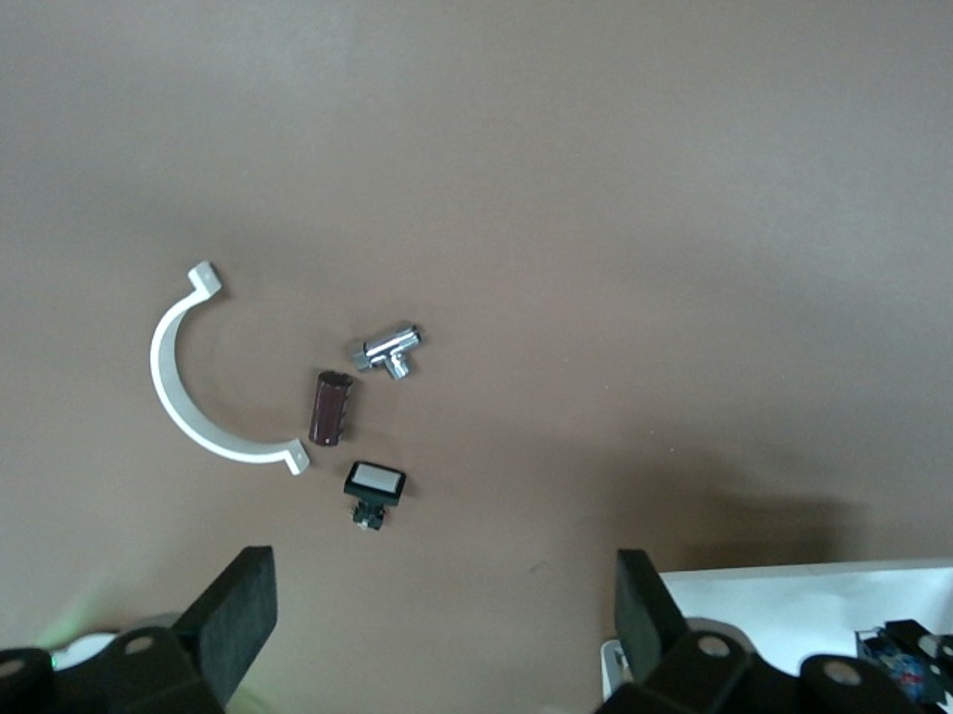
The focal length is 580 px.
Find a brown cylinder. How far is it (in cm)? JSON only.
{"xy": [332, 393], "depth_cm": 48.9}
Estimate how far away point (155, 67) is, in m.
0.43
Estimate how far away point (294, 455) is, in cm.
51.9
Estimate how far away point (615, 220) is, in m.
0.45
